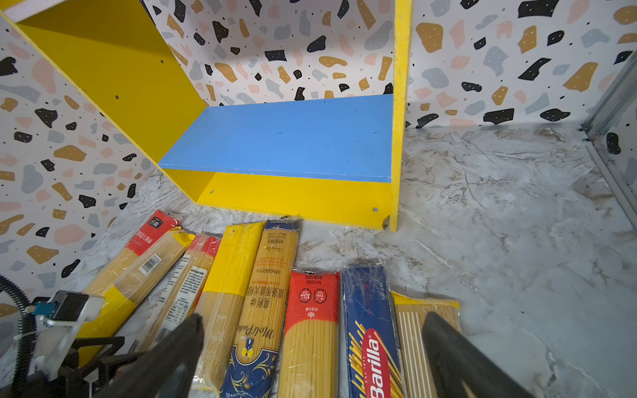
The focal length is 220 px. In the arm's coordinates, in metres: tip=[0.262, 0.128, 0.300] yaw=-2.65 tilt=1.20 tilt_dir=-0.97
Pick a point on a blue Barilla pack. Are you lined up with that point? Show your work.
Blue Barilla pack: at (375, 375)
Going straight down, the gripper lands at: (362, 376)
Offset right in the picture ≈ 0.015 m
Offset up in the picture ≈ 0.001 m
Picture right, in the arm's axes = (cos(yaw), sin(yaw)) = (cos(-2.65), sin(-2.65)) = (-0.882, -0.472)
Picture up, in the arm's axes = (-sin(yaw), cos(yaw)) = (0.472, -0.882)
Move = offset right * picture right + offset up * picture up = 0.015 * (-0.882, -0.472) + 0.001 * (0.472, -0.882) = (-0.013, -0.008) m
New position = tip + move = (0.262, 0.128) + (-0.013, -0.008) = (0.249, 0.120) m
Distance to move = sqrt((-0.013)^2 + (-0.008)^2) = 0.015 m
Lined up (within 0.02 m)? 0.015 < 0.02, so yes
